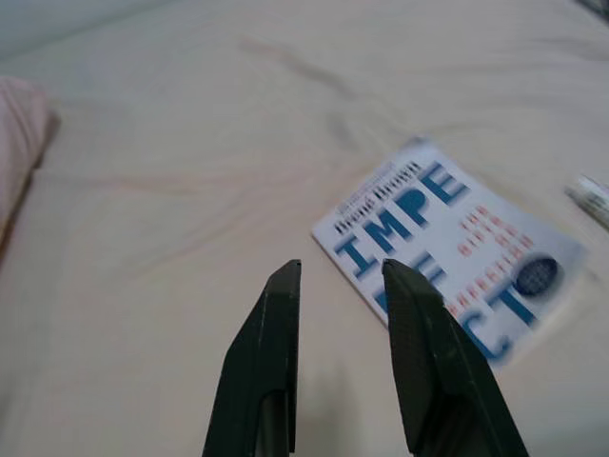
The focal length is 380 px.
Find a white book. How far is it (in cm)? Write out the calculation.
Pixel: (501, 267)
Endpoints: (352, 195), (537, 321)
Size in the image = sqrt((537 - 352)^2 + (321 - 195)^2) = 224 px
Actual size ≈ 18.9 cm
Distance from the camera = focal length * actual size / size in the image = 380 * 18.9 / 224 = 32.1 cm
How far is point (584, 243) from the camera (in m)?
0.317
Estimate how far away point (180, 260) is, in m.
0.407
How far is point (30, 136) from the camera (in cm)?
53.6
